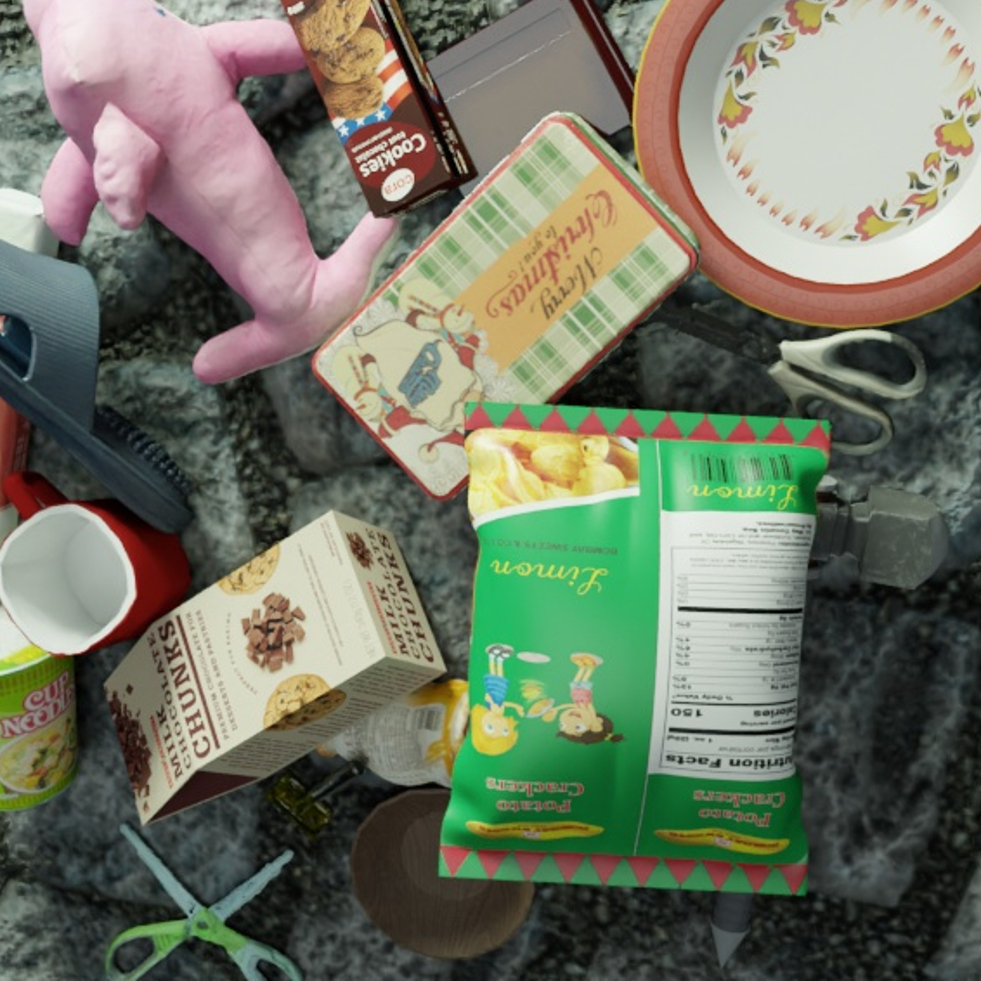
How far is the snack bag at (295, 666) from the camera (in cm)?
94.5
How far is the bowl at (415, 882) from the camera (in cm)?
99.4
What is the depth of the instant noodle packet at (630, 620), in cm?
84.6
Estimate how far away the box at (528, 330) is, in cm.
86.9
